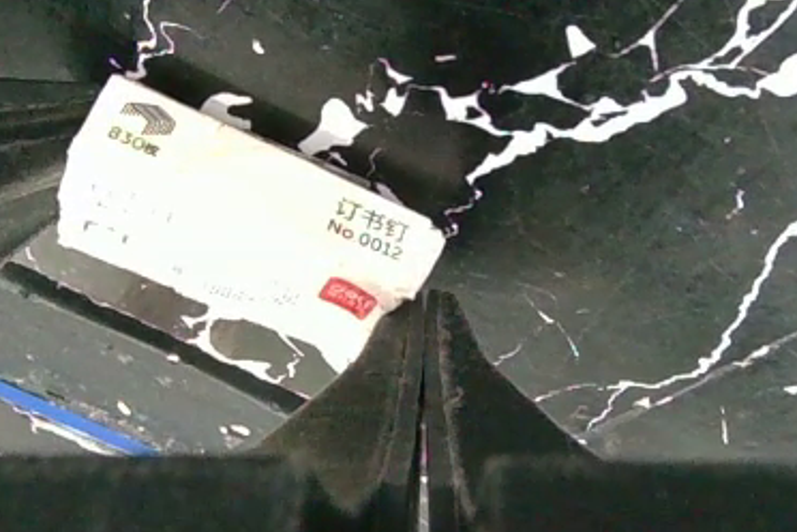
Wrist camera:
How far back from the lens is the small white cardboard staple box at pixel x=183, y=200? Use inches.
Approximately 4.9 in

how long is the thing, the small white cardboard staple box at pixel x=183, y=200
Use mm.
Approximately 54 mm

